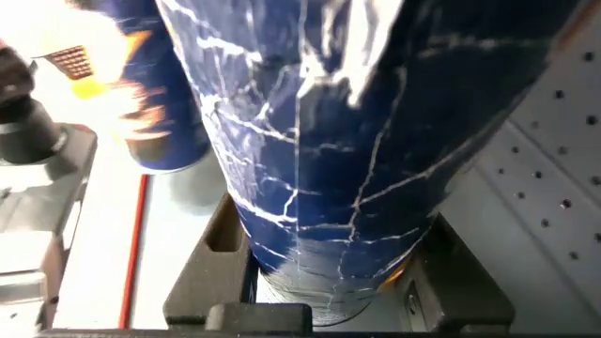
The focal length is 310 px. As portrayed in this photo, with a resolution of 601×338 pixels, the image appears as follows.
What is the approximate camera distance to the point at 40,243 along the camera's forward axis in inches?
14.56

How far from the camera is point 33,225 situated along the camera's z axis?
387 millimetres

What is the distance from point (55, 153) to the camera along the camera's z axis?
44.9cm

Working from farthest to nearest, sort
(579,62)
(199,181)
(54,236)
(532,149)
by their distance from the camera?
(54,236) > (199,181) > (532,149) > (579,62)

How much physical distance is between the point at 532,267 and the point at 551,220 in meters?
0.038

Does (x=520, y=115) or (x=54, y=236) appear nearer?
(x=520, y=115)

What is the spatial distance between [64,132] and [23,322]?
0.879 feet

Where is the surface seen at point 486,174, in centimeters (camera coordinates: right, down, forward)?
(16.8, 0.5, 27.3)

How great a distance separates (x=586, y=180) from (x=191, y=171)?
0.989 ft

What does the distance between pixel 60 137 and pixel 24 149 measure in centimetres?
4.9

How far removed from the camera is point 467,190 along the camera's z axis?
27.8 centimetres

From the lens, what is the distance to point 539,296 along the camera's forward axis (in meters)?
0.214

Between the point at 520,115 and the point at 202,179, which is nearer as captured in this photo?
the point at 520,115

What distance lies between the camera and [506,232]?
24.4 cm

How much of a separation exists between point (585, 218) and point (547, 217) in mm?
26

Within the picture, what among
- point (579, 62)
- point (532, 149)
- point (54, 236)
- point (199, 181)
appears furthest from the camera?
point (54, 236)

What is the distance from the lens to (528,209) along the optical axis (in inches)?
9.22

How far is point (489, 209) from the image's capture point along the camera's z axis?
26.0cm

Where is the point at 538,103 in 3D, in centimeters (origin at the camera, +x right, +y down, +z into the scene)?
(16.7, -4.5, 21.3)

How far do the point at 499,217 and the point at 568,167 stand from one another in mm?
70

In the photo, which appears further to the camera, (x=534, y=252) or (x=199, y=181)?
(x=199, y=181)

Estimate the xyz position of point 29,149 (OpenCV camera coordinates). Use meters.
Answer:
(-0.372, -0.026, 0.423)

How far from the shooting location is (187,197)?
0.907 ft
